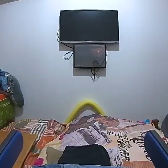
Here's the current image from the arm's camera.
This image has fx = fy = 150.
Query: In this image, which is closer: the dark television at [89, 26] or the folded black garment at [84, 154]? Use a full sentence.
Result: Between the dark television at [89, 26] and the folded black garment at [84, 154], the lens is nearest to the folded black garment.
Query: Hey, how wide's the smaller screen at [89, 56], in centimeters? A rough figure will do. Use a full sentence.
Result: The real width of the smaller screen at [89, 56] is roughly 39 cm.
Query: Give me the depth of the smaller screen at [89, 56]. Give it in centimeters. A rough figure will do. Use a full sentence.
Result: In this image, the depth of the smaller screen at [89, 56] is roughly 173 cm.
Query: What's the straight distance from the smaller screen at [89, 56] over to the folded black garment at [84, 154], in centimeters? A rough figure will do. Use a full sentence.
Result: The distance separating the smaller screen at [89, 56] and the folded black garment at [84, 154] is roughly 129 cm.
